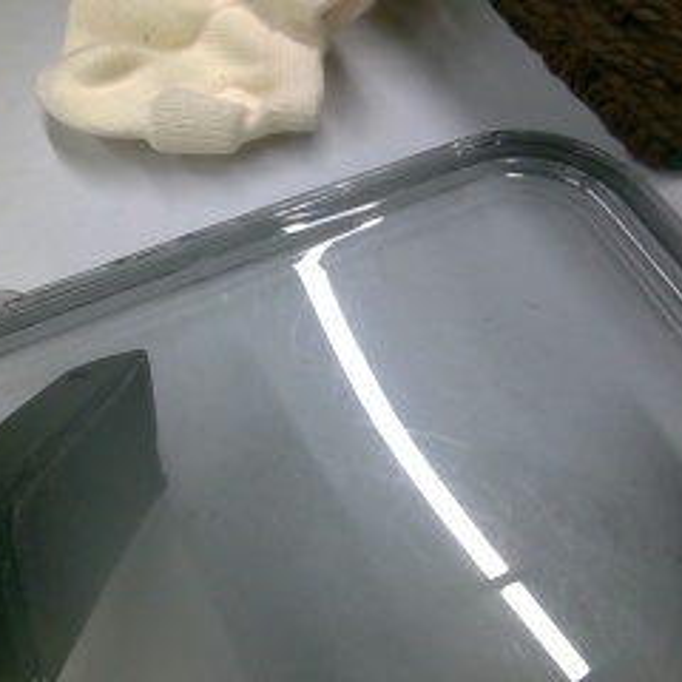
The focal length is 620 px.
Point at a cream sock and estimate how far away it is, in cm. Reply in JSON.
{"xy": [188, 75], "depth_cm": 14.0}
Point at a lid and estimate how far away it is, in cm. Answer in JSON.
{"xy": [436, 339], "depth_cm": 11.8}
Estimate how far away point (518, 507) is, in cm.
10.2
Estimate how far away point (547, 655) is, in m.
0.092
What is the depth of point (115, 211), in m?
0.135
